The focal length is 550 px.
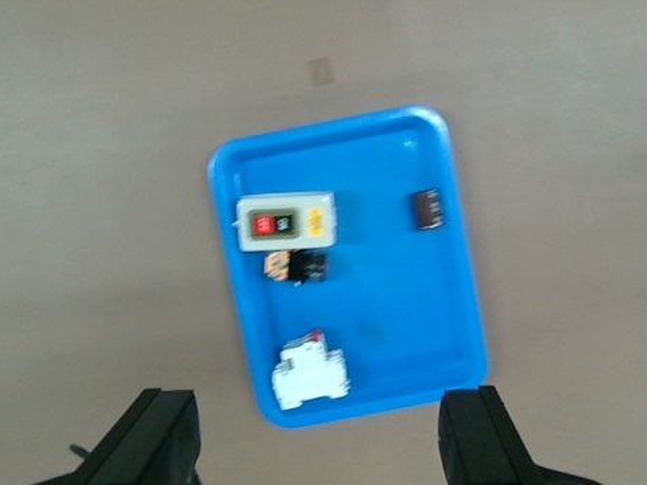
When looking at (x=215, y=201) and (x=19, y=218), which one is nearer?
(x=215, y=201)

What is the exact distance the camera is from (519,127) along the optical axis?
60.8cm

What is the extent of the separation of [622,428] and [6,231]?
76.4 cm

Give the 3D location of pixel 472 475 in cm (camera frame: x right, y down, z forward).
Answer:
(3.8, 5.9, 14.1)

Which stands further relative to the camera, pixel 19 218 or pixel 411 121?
pixel 19 218

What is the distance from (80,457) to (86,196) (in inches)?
12.44

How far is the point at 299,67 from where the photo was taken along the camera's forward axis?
2.008 ft

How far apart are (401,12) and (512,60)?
0.14 metres

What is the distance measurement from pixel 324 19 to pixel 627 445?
617 millimetres

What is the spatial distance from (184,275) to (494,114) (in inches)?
15.81

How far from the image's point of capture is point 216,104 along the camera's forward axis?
62.3cm

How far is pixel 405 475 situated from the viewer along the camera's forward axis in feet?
2.21

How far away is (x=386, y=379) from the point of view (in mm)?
653

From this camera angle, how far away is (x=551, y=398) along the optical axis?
65.2 centimetres

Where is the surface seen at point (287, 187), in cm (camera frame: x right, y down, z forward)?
(-4.0, -6.4, 63.2)

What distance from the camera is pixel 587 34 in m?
0.59

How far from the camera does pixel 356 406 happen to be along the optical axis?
2.078ft

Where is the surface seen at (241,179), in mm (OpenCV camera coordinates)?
(-93, -72, 632)

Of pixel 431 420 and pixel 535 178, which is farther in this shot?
pixel 431 420

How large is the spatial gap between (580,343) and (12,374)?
67.6cm

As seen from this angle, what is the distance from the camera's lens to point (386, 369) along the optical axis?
65.6cm
